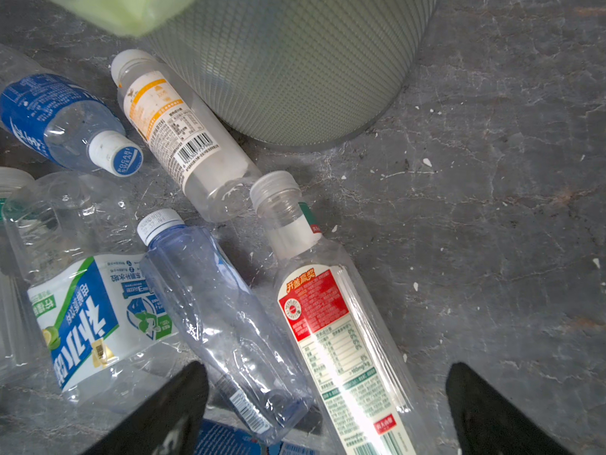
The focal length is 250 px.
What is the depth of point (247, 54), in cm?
12.7
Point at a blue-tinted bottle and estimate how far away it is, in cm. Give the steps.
Pixel: (220, 299)
Endpoints: (154, 213), (293, 427)
Size in pixels = sqrt((293 - 154)**2 + (427 - 213)**2) = 255 px
Physical size ~ 18.1 cm
Depth = focal length * physical size / size in pixels = 250 * 18.1 / 255 = 17.7 cm
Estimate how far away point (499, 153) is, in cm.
23.0
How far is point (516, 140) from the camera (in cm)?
23.0
